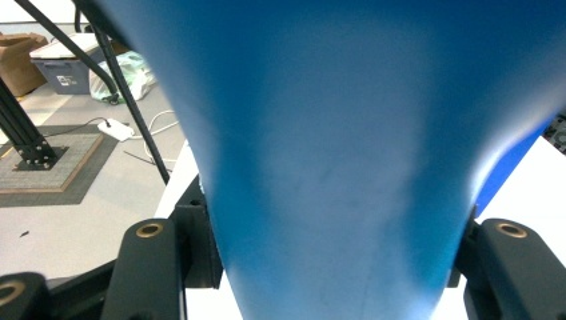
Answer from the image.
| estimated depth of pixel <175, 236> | 7.2cm. |
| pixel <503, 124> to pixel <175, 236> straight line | 7.1cm. |
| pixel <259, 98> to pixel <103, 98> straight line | 224.1cm. |
